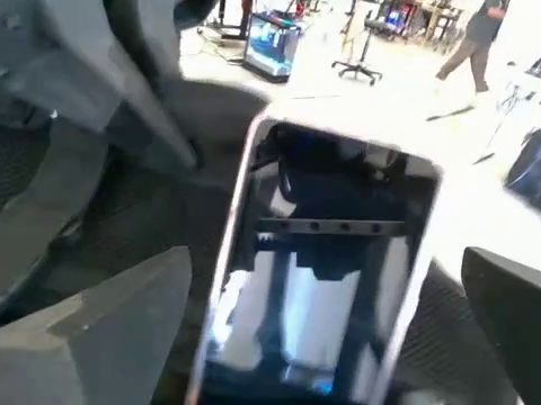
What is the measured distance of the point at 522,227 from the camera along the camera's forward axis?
6.703ft

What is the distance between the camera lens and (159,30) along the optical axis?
144mm

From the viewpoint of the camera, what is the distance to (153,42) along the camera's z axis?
14.5 centimetres

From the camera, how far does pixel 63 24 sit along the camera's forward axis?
130mm

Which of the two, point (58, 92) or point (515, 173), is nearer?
point (58, 92)

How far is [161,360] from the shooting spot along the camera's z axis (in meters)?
0.09

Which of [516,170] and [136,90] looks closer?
[136,90]

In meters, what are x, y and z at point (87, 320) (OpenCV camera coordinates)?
(-0.031, 0.020, 0.065)

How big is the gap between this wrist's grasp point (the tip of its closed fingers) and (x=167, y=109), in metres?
0.10

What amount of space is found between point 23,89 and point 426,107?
3602 mm

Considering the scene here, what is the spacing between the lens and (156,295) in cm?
8.5

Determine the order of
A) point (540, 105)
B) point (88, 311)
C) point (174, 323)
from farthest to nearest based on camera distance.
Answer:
1. point (540, 105)
2. point (174, 323)
3. point (88, 311)

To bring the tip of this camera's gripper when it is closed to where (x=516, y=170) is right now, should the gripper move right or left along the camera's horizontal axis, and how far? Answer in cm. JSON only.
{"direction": "right", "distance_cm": 171.5}

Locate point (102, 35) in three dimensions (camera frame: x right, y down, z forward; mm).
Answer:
(-62, -62, 140)

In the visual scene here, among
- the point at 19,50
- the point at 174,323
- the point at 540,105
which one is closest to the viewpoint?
the point at 174,323

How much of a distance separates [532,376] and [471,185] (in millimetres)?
2676

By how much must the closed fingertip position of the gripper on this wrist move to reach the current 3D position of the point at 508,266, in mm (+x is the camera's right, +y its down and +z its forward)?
(40, -3, -22)

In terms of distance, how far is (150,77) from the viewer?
153 millimetres

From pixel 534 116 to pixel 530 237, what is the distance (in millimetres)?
1052

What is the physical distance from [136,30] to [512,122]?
317.4cm

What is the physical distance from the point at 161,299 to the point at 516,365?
0.277 feet

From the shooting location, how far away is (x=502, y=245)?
1856 mm

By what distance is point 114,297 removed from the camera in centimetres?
7.3

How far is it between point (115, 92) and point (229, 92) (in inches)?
1.75

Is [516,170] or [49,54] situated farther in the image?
[516,170]

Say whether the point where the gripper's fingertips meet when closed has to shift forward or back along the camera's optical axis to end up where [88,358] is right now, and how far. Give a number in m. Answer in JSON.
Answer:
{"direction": "back", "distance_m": 0.045}

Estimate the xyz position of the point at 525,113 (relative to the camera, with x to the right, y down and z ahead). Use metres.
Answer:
(1.875, -0.659, 2.538)
